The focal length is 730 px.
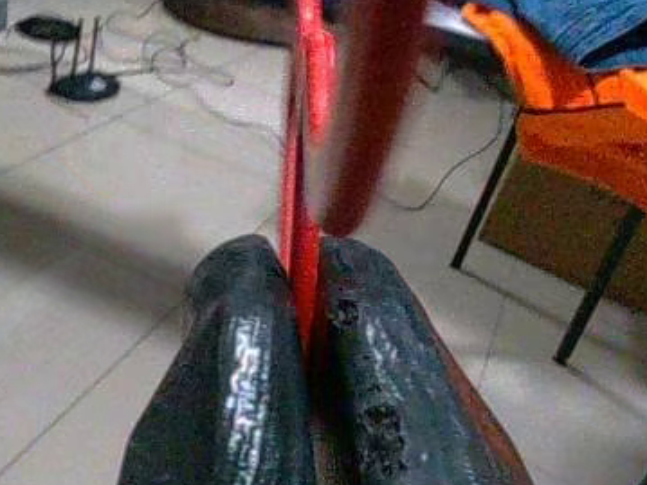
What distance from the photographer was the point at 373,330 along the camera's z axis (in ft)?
0.235

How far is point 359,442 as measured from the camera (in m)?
0.064

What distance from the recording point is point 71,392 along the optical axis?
0.999 m

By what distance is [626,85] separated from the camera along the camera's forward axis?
0.600 m

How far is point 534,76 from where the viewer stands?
2.013 feet

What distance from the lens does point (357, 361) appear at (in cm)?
6.9

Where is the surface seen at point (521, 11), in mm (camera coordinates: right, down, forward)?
(169, -199, 639)

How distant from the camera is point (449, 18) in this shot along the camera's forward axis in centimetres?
65.9

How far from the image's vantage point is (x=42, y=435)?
933 millimetres

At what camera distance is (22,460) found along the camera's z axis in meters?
0.898

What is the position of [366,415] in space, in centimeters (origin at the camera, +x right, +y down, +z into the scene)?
(0.4, 1.5, 6.5)
